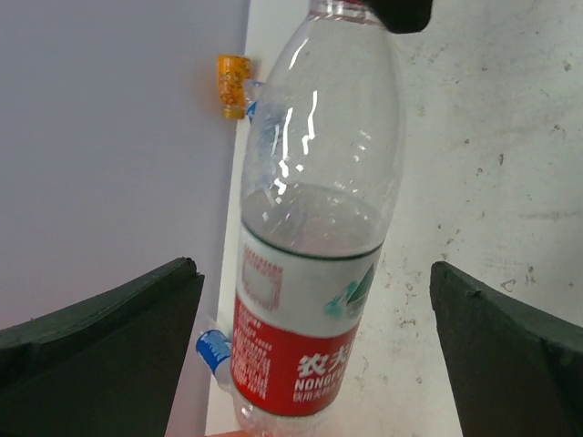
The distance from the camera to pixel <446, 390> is 38 cm.
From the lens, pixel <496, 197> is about 37 cm away.
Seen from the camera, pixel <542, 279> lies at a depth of 32 cm.
